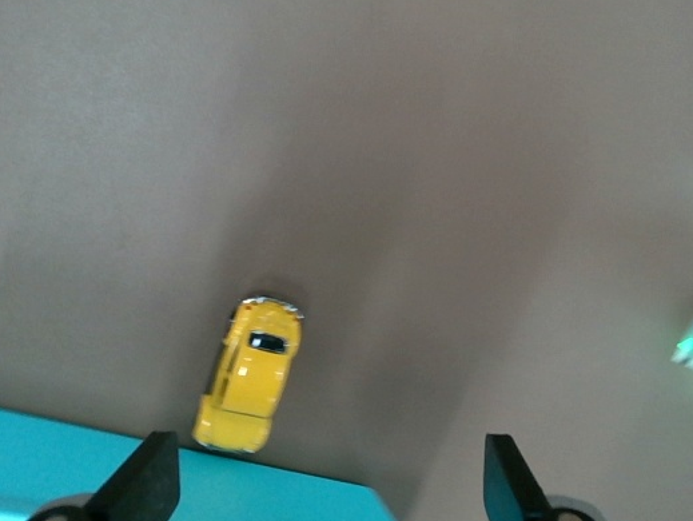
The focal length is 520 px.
**Is the spot at pixel column 250, row 128 out past 50 cm from the camera? Return a boolean.**
false

**Is the spot at pixel column 662, row 182 out past 60 cm from the camera? Return a boolean.**
false

**Is the spot at pixel column 443, row 211 out past 20 cm from the camera? Return a boolean.**
true

**Is the spot at pixel column 482, row 126 out past 64 cm from the camera? Return a boolean.**
false

